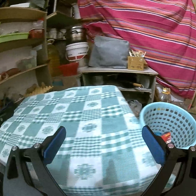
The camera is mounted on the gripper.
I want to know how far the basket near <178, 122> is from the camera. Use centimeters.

Estimated at 28.5 centimeters.

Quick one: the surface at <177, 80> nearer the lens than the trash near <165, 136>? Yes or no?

No.

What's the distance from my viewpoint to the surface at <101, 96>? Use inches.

Roughly 19.4 inches.

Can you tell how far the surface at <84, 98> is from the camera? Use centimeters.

I'd say 49.6 centimeters.

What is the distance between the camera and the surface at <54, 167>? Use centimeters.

It's about 16.3 centimeters away.

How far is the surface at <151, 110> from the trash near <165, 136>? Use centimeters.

~13.5 centimeters

